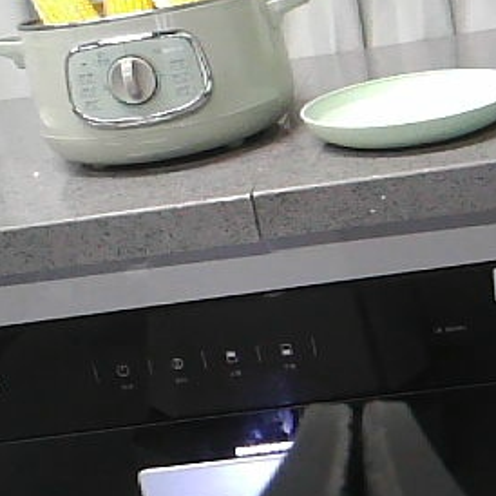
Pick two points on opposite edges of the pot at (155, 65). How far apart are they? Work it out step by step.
Real span: about 12.4 cm
Edges: (147, 12), (169, 157)
Span in pixels = sqrt((169 - 147)^2 + (157 - 12)^2) = 147 px
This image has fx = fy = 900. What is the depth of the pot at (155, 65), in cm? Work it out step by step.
Depth = focal length * real span / span in pixels = 900 * 12.4 / 147 = 75.9 cm
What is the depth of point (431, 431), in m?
0.79
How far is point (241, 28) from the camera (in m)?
0.79
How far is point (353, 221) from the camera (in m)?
0.70
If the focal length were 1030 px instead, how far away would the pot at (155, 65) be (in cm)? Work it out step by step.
Depth = focal length * real span / span in pixels = 1030 * 12.4 / 147 = 86.9 cm
